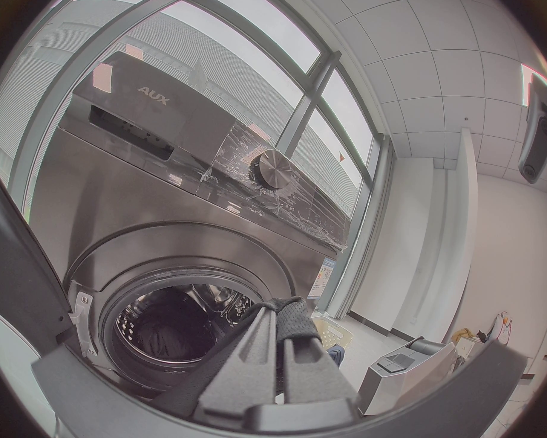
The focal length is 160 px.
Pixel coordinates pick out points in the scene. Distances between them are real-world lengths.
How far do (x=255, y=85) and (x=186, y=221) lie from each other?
1.302 m

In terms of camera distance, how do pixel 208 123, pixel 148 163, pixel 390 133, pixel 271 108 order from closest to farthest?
pixel 148 163, pixel 208 123, pixel 271 108, pixel 390 133

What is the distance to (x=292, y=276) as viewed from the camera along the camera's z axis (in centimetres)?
30.4

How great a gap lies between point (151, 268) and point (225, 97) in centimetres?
118.7

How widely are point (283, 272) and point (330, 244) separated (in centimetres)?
14.4

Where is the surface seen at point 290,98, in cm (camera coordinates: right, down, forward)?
(14.6, -107.0, 115.4)

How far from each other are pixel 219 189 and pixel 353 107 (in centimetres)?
227.1

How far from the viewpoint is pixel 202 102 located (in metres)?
0.159

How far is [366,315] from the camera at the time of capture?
183.1 cm

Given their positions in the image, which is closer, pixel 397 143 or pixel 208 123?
pixel 208 123

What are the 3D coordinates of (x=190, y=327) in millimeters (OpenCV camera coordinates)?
(-287, 370, 420)

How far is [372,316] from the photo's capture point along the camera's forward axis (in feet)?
5.824

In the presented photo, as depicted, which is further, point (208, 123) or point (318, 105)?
point (318, 105)

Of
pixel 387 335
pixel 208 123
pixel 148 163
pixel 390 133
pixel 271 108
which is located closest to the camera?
pixel 148 163

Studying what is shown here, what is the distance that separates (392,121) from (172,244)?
2.822 m

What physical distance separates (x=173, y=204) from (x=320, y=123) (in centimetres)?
160.0

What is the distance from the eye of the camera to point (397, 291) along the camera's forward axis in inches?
65.79

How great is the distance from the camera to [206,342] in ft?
1.317

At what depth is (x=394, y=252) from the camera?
187.4 cm

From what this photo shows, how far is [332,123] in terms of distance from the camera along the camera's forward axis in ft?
4.600

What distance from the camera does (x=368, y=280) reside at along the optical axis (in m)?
2.016

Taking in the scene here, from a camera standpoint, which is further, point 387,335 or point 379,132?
point 379,132

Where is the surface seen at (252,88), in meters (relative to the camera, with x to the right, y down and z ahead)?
(-0.164, -1.001, 0.962)
